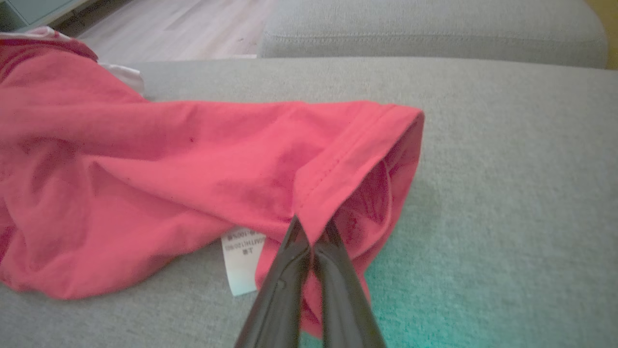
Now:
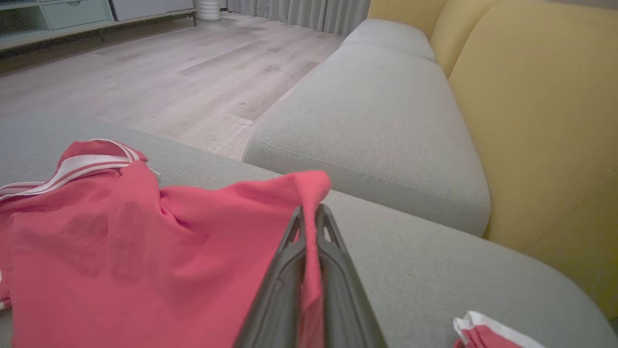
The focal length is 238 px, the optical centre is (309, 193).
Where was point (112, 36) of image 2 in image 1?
[90, 17]
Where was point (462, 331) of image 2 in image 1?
out of view
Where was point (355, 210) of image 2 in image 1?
[438, 61]
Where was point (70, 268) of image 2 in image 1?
[45, 199]
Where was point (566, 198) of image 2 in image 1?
out of view
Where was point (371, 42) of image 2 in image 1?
out of view
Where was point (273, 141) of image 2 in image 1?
[289, 30]
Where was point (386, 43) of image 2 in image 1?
out of view
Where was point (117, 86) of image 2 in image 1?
[110, 62]
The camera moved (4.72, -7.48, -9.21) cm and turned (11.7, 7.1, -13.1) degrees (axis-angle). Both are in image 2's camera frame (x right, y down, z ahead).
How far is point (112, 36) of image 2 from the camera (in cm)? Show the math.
Match in image 1: (90, 17)
Lens distortion: too large to triangulate
Depth by eye: about 193.0 cm
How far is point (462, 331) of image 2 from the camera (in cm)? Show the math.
Match in image 1: out of view, so can't triangulate
Depth by eye: about 20.9 cm
